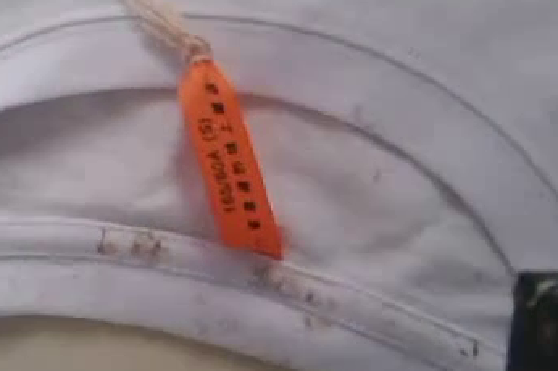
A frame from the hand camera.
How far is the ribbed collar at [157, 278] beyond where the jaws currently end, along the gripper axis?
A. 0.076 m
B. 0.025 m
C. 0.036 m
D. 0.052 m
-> A
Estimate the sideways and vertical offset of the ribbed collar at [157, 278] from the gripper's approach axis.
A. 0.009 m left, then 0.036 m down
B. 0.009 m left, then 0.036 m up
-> A
